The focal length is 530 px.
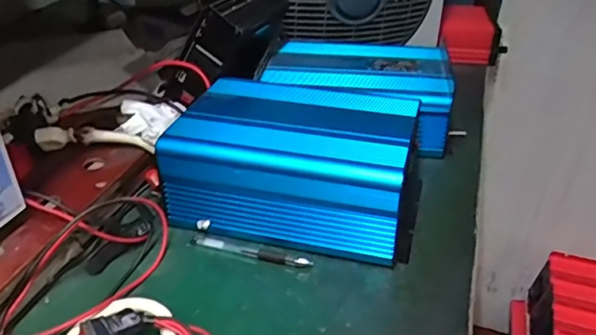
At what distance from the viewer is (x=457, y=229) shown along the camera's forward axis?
1.996 ft

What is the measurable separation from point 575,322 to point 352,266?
23.06 inches

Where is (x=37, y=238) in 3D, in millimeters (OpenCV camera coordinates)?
(-241, 66, 492)

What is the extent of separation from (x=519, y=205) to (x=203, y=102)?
725mm

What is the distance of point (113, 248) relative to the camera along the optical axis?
54.2cm

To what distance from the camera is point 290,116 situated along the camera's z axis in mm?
611

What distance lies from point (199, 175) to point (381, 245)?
0.197 metres

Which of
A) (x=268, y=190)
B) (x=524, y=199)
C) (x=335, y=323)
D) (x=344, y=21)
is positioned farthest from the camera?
(x=524, y=199)

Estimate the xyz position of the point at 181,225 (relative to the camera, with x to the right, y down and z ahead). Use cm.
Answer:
(-12.8, 6.4, 58.3)

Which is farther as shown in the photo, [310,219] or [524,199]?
[524,199]

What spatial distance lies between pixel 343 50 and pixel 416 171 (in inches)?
8.80

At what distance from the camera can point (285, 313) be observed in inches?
19.31

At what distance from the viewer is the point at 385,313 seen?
1.605ft

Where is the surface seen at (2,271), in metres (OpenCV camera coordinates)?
(-0.253, 0.089, 0.455)

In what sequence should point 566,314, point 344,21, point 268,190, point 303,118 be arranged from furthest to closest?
point 566,314
point 344,21
point 303,118
point 268,190

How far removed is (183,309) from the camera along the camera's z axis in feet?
1.618

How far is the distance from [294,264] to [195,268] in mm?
101

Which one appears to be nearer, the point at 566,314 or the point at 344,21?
the point at 344,21

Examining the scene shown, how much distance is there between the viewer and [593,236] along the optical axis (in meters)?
1.044

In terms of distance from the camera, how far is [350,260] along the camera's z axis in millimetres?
548

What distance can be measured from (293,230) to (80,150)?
0.262m

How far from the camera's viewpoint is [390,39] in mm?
805
